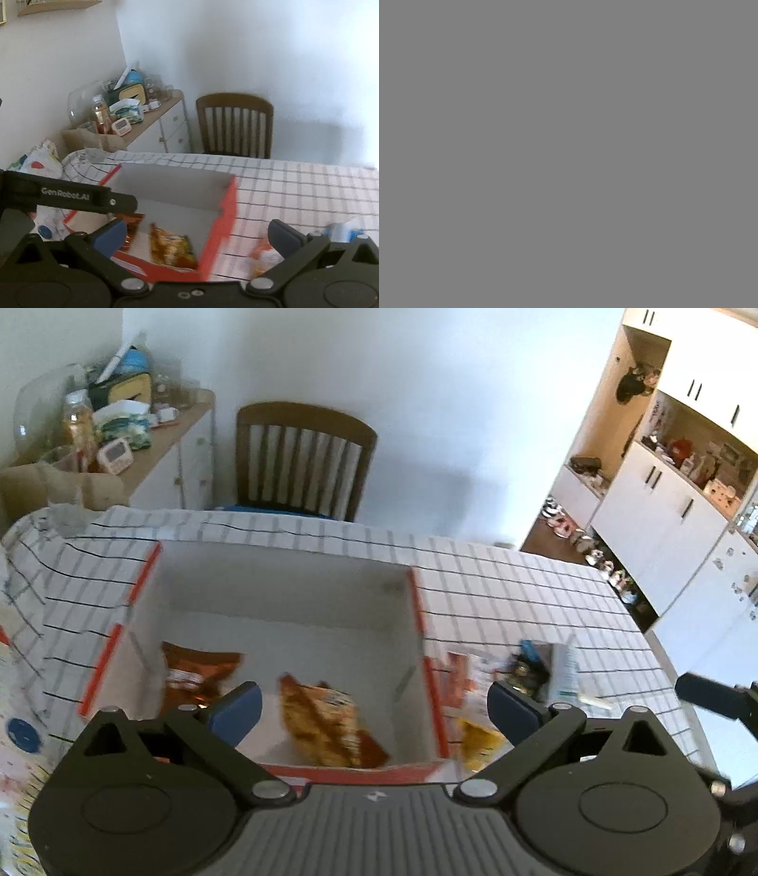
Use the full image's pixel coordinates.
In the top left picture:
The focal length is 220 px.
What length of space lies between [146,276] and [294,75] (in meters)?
1.084

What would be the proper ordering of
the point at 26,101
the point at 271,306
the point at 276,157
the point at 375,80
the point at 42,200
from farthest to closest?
the point at 276,157 > the point at 375,80 > the point at 26,101 > the point at 42,200 > the point at 271,306

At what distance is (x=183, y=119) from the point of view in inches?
49.66

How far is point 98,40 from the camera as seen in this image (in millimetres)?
1010

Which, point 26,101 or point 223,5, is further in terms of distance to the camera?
point 223,5

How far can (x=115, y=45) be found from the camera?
1138 millimetres

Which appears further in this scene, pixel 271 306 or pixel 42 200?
pixel 42 200

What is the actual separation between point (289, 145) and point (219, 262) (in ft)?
3.350

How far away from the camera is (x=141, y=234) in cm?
43.2

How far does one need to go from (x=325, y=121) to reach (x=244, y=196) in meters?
0.861

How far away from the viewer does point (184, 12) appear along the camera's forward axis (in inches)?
39.07

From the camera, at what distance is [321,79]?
0.929 meters

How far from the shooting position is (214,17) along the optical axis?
3.153ft

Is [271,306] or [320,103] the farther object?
[320,103]

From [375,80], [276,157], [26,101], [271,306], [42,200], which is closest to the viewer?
[271,306]

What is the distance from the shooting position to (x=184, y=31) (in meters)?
1.054

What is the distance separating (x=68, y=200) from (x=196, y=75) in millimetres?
1148

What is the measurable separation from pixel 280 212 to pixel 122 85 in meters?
1.006

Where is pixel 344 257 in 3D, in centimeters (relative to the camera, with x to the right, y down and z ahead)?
(5.6, 3.6, 5.8)

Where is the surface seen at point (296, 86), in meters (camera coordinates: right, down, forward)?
(0.549, -0.356, 1.002)

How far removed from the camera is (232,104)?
113.9cm

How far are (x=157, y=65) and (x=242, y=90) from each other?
51.1 cm

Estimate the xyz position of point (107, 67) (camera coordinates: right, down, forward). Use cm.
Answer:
(-46.2, -49.3, 111.3)
